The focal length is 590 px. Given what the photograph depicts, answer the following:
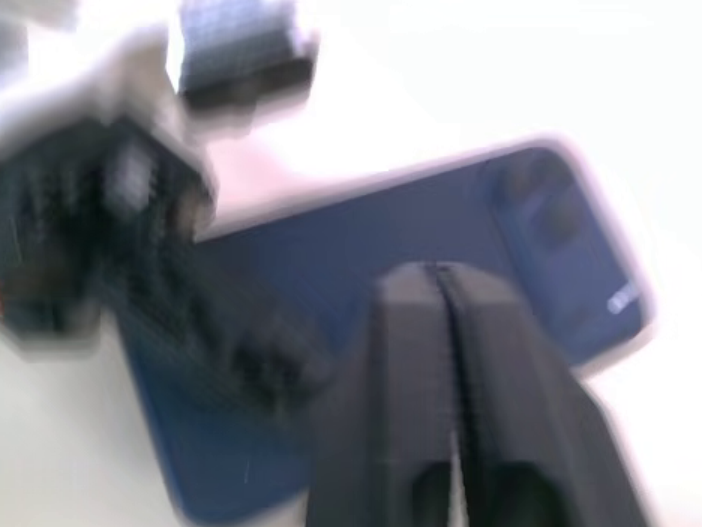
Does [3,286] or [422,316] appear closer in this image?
[422,316]

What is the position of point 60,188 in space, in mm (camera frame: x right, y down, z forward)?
(-65, -17, 135)

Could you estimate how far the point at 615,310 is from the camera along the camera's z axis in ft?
0.669

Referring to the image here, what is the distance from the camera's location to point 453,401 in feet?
0.221

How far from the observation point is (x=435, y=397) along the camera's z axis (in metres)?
0.065

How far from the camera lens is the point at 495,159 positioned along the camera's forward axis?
23.9cm

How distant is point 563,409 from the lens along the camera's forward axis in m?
0.065

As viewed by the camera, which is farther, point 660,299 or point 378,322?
point 660,299

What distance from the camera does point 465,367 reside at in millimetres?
70

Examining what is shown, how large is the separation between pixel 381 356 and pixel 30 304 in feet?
0.367

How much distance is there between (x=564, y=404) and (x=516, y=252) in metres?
0.156

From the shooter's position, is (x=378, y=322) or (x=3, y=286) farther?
(x=3, y=286)

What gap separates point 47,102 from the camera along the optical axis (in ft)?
0.452

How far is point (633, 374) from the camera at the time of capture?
0.673 ft

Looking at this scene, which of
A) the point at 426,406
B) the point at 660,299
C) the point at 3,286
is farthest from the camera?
the point at 660,299

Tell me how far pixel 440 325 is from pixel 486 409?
0.045ft

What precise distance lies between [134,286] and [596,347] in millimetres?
144

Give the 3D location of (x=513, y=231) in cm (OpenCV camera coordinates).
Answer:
(6.1, -1.2, 22.1)

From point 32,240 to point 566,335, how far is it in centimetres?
15.9

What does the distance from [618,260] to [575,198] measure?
0.099ft

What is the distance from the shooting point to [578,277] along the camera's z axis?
8.30 inches

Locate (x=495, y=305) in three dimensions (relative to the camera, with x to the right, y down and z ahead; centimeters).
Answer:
(1.9, 0.5, 7.6)

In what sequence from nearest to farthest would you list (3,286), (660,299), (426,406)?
(426,406), (3,286), (660,299)
